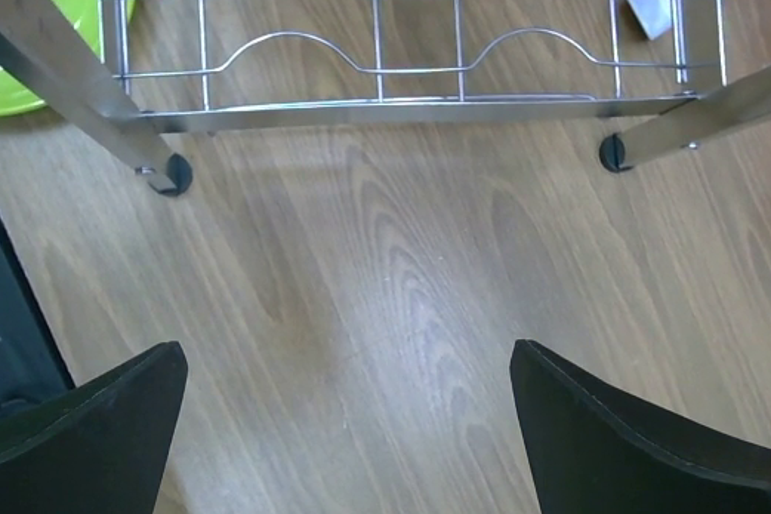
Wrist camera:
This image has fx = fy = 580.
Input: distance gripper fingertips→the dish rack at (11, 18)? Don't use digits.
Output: one hundred three millimetres
